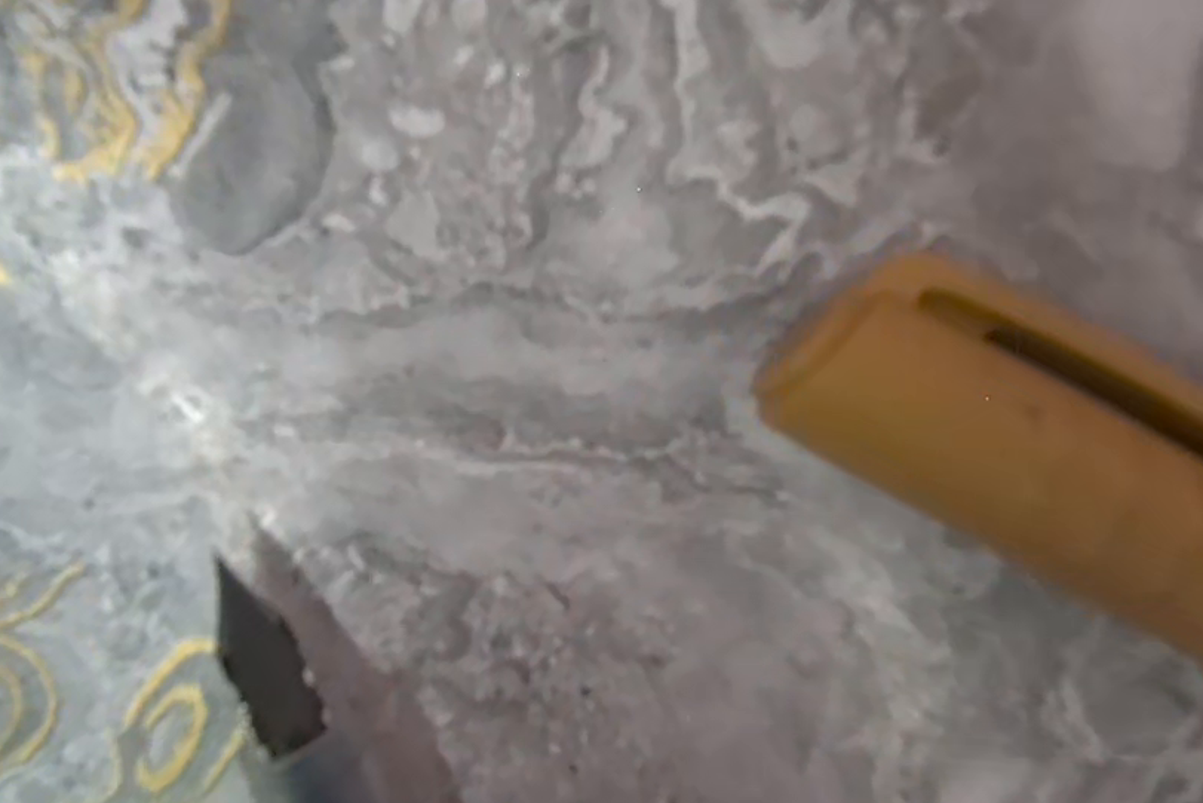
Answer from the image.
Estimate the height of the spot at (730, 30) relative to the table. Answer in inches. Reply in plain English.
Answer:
Relative to the table, the height of the spot at (730, 30) is 0.0 inches.
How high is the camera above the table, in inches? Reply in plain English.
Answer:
The lens's height over the table is 3.2 inches.
